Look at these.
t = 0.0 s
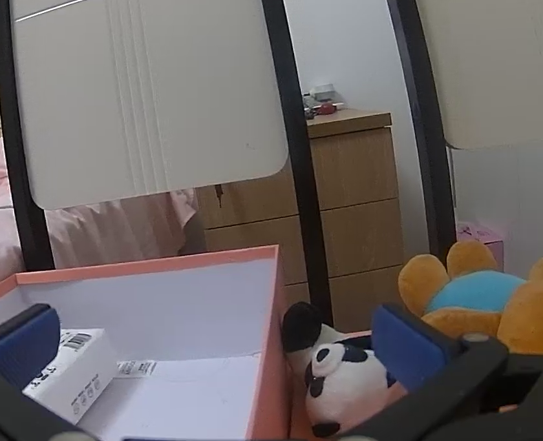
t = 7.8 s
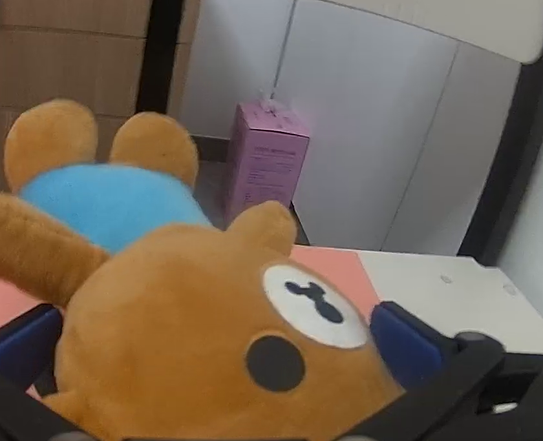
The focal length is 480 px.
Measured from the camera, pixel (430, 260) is 393mm away.
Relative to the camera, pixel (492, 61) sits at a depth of 471mm.
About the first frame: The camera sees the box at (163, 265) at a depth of 468mm.
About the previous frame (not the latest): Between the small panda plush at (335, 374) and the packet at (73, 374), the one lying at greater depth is the packet.
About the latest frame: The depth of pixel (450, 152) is 545mm.
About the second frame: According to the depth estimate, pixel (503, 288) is 381mm from the camera.
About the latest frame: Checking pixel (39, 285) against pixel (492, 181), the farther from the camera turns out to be pixel (492, 181).
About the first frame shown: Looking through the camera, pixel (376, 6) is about 1243mm away.
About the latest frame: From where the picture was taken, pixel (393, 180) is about 669mm away.
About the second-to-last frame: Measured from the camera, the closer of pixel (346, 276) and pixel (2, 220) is pixel (2, 220).
